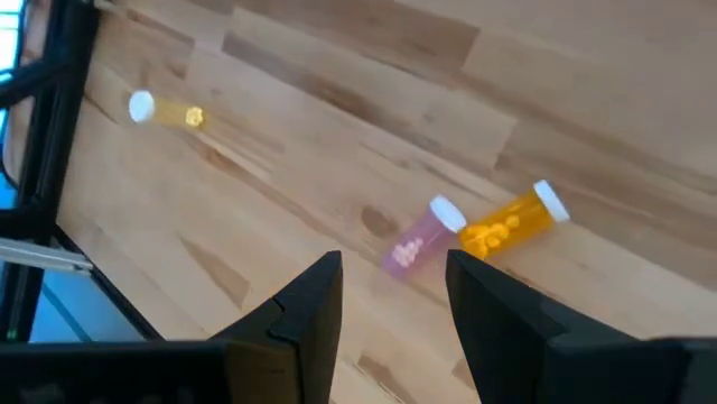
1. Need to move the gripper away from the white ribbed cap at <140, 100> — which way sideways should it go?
Right
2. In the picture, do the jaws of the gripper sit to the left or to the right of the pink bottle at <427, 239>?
Left
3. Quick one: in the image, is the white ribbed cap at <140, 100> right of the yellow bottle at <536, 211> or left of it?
Left
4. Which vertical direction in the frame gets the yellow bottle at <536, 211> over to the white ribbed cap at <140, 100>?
Up
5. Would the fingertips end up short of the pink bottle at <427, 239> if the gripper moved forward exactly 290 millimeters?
No
